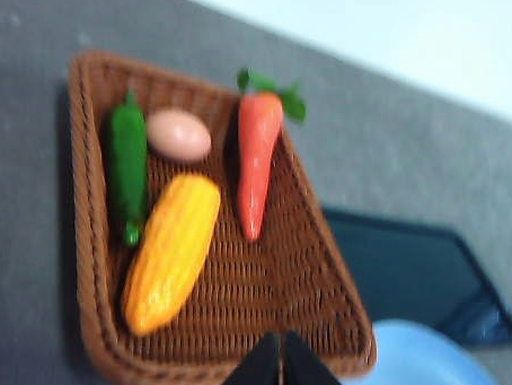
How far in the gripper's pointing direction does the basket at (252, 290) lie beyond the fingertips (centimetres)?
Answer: about 25.7 centimetres
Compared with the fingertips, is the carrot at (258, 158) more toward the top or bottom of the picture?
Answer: top
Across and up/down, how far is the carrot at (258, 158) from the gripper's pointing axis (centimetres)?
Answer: left by 2.1 centimetres, down by 3.4 centimetres
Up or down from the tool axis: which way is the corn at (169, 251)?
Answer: down
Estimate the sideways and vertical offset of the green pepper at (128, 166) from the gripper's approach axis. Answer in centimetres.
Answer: left by 11.7 centimetres, down by 2.6 centimetres
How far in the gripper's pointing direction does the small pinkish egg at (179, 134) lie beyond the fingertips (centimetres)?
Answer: about 32.7 centimetres
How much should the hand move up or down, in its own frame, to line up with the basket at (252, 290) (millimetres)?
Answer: down by 123 millimetres
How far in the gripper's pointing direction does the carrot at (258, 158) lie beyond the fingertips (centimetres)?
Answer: about 33.5 centimetres
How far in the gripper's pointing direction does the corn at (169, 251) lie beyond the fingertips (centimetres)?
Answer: about 19.8 centimetres
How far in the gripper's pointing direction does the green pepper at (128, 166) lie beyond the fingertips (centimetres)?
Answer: about 27.3 centimetres
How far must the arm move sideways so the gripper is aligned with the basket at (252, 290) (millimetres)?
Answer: left by 24 millimetres
